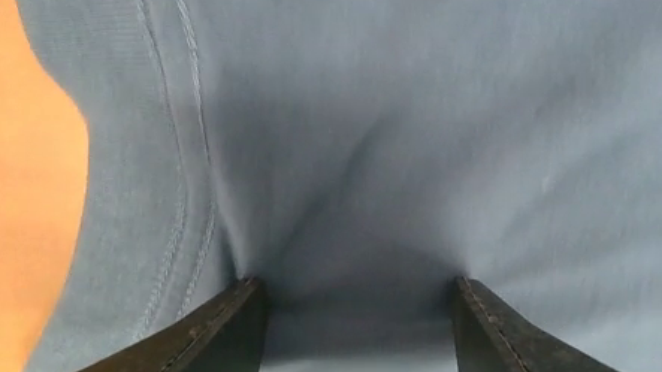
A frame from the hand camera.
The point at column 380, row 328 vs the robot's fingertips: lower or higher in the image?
lower
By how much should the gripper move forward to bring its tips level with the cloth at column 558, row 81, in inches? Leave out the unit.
0.8
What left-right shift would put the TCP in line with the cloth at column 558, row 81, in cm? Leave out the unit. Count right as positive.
4.4
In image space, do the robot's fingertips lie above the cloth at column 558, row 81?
no
